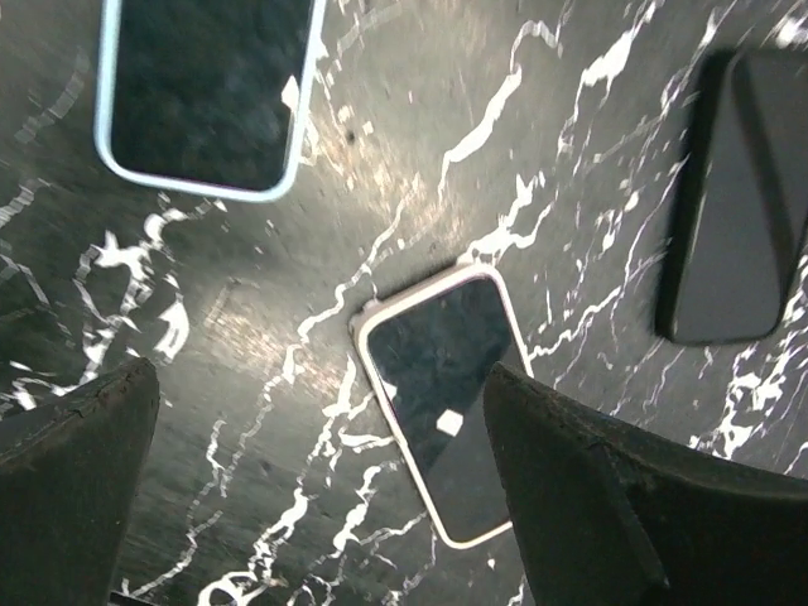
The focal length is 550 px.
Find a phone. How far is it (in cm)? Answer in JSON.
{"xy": [766, 110], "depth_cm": 26.2}
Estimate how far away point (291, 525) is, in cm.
28.3
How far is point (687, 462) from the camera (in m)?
0.080
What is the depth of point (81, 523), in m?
0.105
